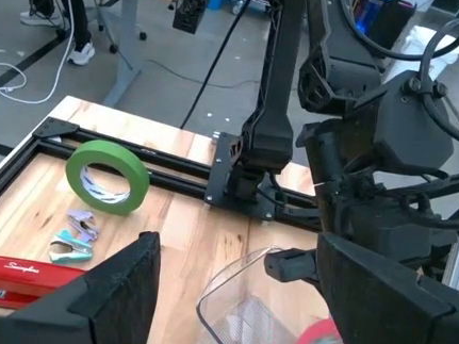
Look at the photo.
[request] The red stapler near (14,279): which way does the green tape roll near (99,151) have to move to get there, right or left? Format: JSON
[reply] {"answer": "left"}
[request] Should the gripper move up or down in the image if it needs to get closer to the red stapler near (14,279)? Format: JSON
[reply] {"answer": "down"}
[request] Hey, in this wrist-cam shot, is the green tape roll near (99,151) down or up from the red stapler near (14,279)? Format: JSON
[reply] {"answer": "up"}
